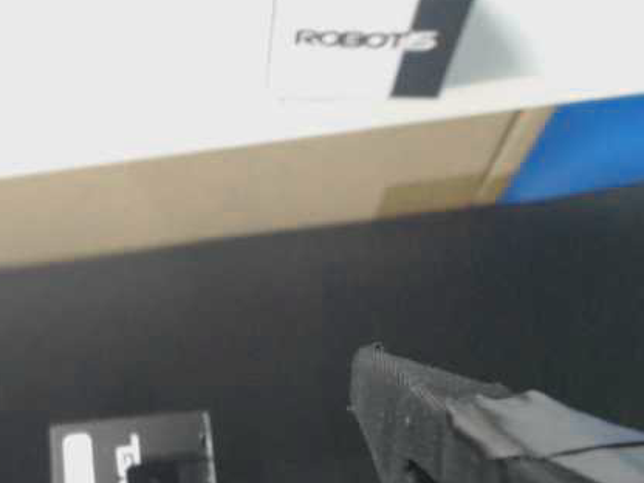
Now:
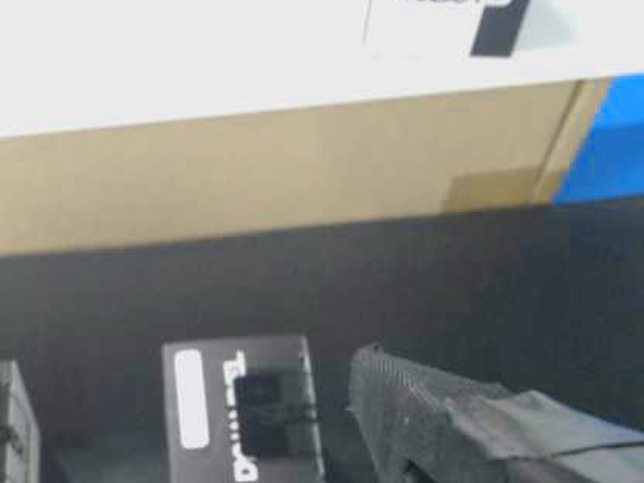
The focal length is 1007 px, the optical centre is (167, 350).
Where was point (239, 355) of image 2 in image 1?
[133, 439]
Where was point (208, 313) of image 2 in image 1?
[116, 346]
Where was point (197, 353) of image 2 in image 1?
[86, 437]
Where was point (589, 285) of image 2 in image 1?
[532, 304]
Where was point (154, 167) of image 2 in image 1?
[45, 196]
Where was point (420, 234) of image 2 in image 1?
[350, 244]
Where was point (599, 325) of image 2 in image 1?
[541, 353]
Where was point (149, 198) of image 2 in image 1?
[45, 223]
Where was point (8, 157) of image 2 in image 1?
out of view
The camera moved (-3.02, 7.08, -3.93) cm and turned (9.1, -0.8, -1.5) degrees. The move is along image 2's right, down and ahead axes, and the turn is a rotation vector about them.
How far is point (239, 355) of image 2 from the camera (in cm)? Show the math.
Same point in image 1: (133, 439)
Lens distortion: small
With the camera's turn undone = (133, 439) rotated by (-9.1, 0.8, 1.5) degrees = (142, 603)
Parallax in y = 603 - 355 = 248 px
Pixels from centre = 603 - 350 = 253 px
Depth = (focal length * move down - pixels from centre * move ahead) / parallax = (1007 * 7.08 - 253 * (-3.93)) / 248 = (7129.56 - (-994.29)) / 248 = 8123.85 / 248 = 32.8 cm
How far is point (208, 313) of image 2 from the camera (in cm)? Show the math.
Same point in image 1: (116, 346)
Lens distortion: small
With the camera's turn undone = (116, 346) rotated by (-9.1, 0.8, 1.5) degrees = (128, 506)
Parallax in y = 506 - 313 = 193 px
Pixels from centre = 506 - 350 = 156 px
Depth = (focal length * move down - pixels from centre * move ahead) / parallax = (1007 * 7.08 - 156 * (-3.93)) / 193 = (7129.56 - (-613.08)) / 193 = 7742.64 / 193 = 40.1 cm
